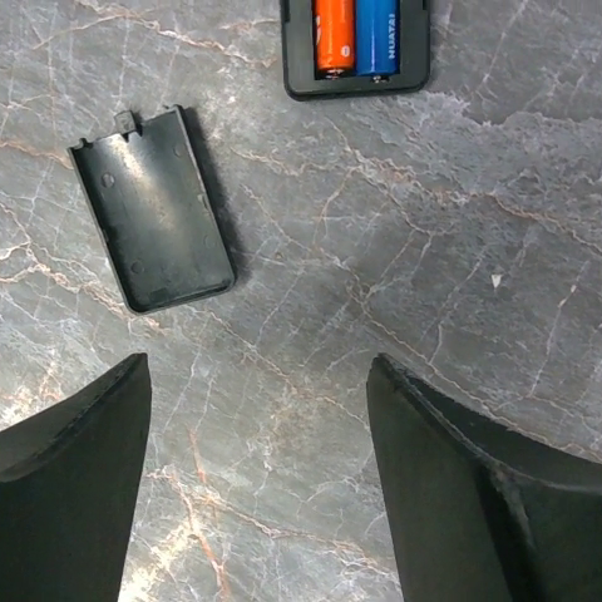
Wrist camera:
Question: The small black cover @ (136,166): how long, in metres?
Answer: around 0.061 meters

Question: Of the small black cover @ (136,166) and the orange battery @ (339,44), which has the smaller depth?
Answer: The orange battery is closer.

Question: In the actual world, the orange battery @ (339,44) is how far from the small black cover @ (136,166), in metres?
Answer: Around 0.070 meters, point to point.

